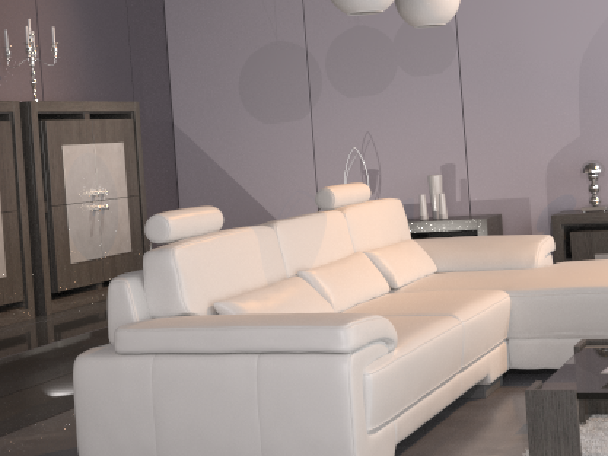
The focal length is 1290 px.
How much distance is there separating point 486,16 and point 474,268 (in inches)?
89.0

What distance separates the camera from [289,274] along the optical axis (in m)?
4.95

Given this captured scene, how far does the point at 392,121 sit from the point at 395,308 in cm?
323

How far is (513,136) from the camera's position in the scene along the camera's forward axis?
7.73 meters

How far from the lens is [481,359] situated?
5.00m

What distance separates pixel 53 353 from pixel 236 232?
4.21 feet

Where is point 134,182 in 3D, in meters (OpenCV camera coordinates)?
(-0.96, -0.26, 7.33)

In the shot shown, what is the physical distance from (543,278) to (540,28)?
8.56ft

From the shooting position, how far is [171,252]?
13.8 ft

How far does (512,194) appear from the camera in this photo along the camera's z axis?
7.76m

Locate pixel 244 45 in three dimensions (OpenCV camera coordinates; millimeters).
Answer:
(-389, -1187, 8360)

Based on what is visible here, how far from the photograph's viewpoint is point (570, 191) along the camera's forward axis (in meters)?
7.63

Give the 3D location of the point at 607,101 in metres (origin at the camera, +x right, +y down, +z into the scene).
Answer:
(1.78, -0.74, 7.49)

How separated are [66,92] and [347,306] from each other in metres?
3.08

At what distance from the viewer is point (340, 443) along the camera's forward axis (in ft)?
12.2

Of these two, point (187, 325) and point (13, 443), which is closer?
point (187, 325)

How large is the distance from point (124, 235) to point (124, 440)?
3296 mm

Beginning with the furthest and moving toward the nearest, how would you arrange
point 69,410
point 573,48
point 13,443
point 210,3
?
point 210,3
point 573,48
point 69,410
point 13,443

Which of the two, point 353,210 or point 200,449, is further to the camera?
point 353,210

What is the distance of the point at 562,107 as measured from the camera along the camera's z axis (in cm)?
760

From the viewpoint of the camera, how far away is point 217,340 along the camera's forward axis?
151 inches

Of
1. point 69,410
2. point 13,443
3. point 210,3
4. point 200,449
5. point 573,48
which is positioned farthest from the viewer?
point 210,3

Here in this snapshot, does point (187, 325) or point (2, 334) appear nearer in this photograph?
point (187, 325)
